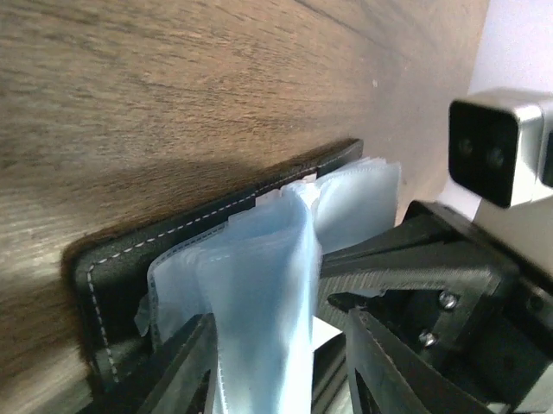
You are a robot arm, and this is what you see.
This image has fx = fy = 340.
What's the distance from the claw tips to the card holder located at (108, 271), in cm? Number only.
4.9
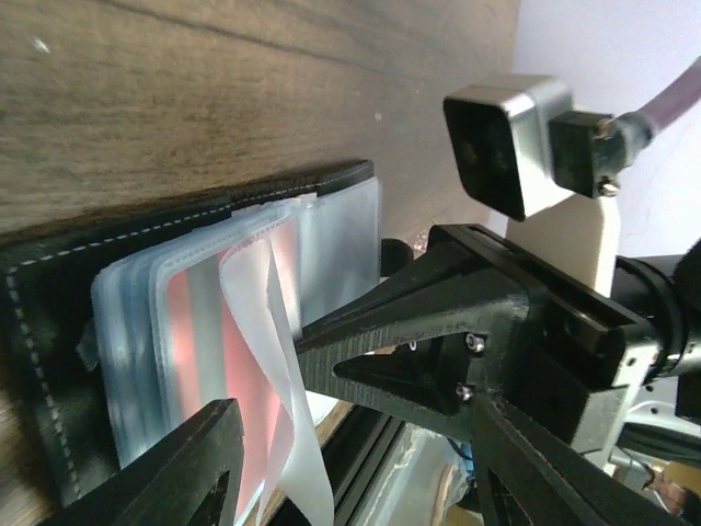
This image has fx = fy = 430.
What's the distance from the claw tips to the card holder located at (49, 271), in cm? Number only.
6.8
